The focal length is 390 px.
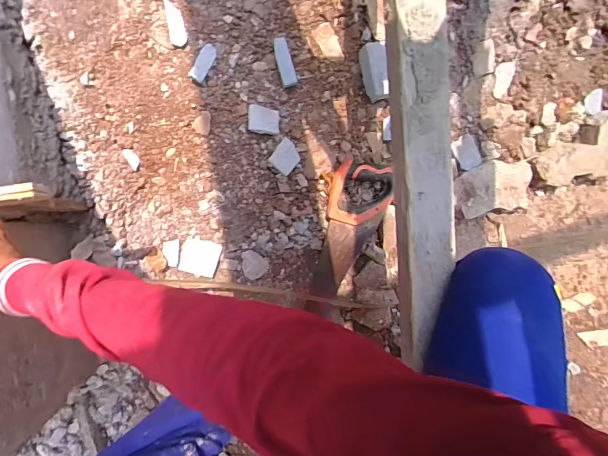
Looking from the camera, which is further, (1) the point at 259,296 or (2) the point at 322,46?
(1) the point at 259,296

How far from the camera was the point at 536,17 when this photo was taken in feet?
2.600

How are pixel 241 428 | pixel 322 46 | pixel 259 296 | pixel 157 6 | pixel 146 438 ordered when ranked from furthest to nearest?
pixel 259 296
pixel 322 46
pixel 157 6
pixel 146 438
pixel 241 428

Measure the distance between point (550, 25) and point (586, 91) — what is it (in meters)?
0.169

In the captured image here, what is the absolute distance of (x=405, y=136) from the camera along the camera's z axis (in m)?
0.489

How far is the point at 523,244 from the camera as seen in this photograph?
90.6 centimetres

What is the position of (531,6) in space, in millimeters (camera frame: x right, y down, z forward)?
(449, -438, 781)

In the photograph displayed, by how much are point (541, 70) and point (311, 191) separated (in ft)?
1.805

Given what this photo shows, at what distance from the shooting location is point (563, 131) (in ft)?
2.917

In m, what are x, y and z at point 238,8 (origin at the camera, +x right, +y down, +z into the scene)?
(-0.121, -0.399, 0.697)

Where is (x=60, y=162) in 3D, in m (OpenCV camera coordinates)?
(-0.451, -0.121, 0.698)

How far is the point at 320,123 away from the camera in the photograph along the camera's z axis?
0.785 meters

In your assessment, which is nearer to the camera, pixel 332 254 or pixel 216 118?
pixel 216 118

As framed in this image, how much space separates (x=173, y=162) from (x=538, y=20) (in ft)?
2.571

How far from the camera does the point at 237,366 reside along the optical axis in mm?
297

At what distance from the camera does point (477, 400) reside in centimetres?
23.7

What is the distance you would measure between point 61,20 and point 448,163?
0.711 meters

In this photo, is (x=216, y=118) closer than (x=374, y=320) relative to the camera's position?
Yes

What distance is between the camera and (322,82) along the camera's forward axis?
77.1 cm

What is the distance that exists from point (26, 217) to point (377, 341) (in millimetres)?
718

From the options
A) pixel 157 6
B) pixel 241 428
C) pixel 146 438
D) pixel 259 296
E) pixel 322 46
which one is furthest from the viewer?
pixel 259 296

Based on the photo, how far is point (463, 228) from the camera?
2.932 feet

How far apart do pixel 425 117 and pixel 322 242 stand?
15.32 inches
